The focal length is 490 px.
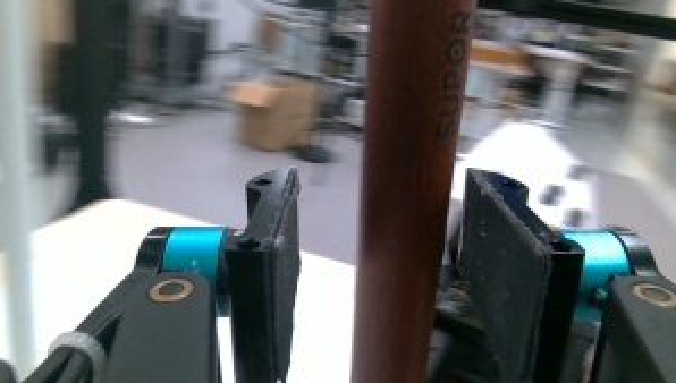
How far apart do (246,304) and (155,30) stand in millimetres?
3851

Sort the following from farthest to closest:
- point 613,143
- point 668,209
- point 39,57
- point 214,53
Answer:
point 613,143 → point 214,53 → point 668,209 → point 39,57

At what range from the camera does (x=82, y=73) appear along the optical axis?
1299mm

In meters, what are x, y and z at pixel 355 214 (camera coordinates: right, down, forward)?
(0.080, 0.107, 2.342)

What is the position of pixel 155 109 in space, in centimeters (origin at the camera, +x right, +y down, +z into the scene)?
(-127.4, -57.0, 339.5)

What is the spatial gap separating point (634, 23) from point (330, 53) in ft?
9.817

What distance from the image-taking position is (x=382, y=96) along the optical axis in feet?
0.270

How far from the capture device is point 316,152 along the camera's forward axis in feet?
9.932

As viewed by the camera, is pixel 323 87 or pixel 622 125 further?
pixel 622 125

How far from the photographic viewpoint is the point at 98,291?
0.483m

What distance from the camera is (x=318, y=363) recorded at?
0.443 metres

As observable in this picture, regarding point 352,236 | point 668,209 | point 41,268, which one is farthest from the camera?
point 668,209

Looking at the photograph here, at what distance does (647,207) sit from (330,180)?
2106 mm

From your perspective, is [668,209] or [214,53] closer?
[668,209]

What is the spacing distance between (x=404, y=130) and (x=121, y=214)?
2.115 ft

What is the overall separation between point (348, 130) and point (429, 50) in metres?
3.702

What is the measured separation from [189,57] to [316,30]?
39.73 inches

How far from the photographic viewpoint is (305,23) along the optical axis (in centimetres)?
377.6

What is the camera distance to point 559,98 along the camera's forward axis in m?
5.296

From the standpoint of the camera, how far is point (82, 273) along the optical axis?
0.508 metres

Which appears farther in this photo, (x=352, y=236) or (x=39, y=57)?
(x=39, y=57)

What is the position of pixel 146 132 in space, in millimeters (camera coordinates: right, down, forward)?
(-1149, -354, 2919)

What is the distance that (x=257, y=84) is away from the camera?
2.936 metres
